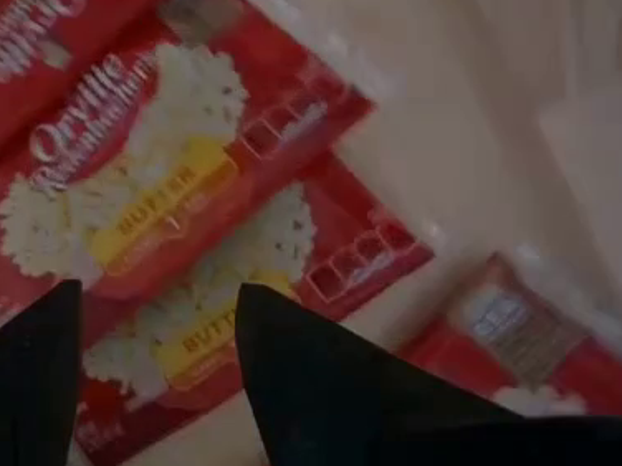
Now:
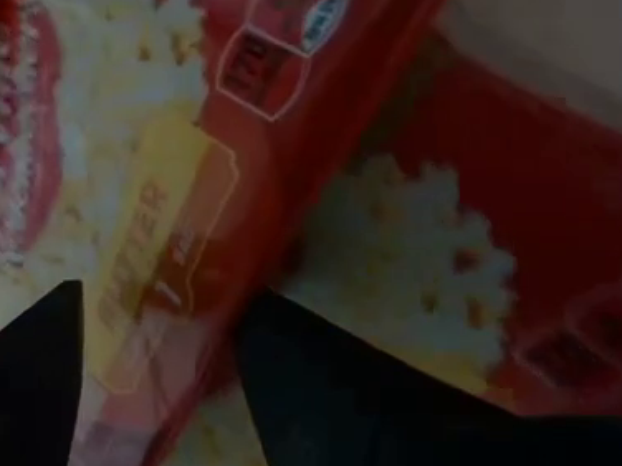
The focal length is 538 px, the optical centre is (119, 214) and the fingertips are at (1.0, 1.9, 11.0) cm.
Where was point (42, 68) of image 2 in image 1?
[138, 93]
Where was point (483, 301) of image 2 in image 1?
[300, 247]
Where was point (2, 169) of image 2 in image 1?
[72, 134]
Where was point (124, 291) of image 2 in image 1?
[144, 217]
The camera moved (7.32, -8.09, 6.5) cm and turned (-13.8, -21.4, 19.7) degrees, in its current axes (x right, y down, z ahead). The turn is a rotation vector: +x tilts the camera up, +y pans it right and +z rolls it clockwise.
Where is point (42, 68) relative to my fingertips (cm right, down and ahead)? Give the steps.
Same point in image 1: (138, 93)
Lens distortion: small
Corrected for the turn = (138, 93) rotated by (13.8, 21.4, -19.7) degrees = (284, -106)
Parallax in x = 284 - 42 = 242 px
Pixels from centre = 284 - 119 = 165 px
Depth = (focal length * move right - pixels from centre * move ahead) / parallax = (538 * 7.32 - 165 * 6.5) / 242 = (3938.16 - 1072.5) / 242 = 2865.66 / 242 = 11.8 cm
Right of the camera = (x - centre x) * depth / focal length = (42 - 119) * 11.8 / 538 = -1.7 cm
Down from the camera = (y - centre y) * depth / focal length = (68 - 214) * 11.8 / 538 = -3.2 cm
Offset = (right, down, depth) - fingertips = (-1.7, -3.2, 11.8) - (1.0, 1.9, 11.0) = (-2.7, -5.1, 0.8) cm
Is that point where the fingertips would close? no
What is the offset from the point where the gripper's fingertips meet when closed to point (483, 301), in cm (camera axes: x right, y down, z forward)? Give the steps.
Same point in image 1: (300, 247)
Lens distortion: small
Corrected for the turn = (300, 247) rotated by (13.8, 21.4, -19.7) degrees = (553, -13)
Parallax in y = -13 - 301 = -314 px
Pixels from centre = -13 - 214 = -227 px
Depth = (focal length * move down - pixels from centre * move ahead) / parallax = (538 * (-8.09) - (-227) * 6.5) / (-314) = (-4352.42 - (-1475.5)) / (-314) = -2876.92 / (-314) = 9.2 cm
Right of the camera = (x - centre x) * depth / focal length = (483 - 119) * 9.2 / 538 = 6.2 cm
Down from the camera = (y - centre y) * depth / focal length = (301 - 214) * 9.2 / 538 = 1.5 cm
Offset = (right, down, depth) - fingertips = (6.2, 1.5, 9.2) - (1.0, 1.9, 11.0) = (5.2, -0.4, -1.8) cm
Is that point where the fingertips would close? no
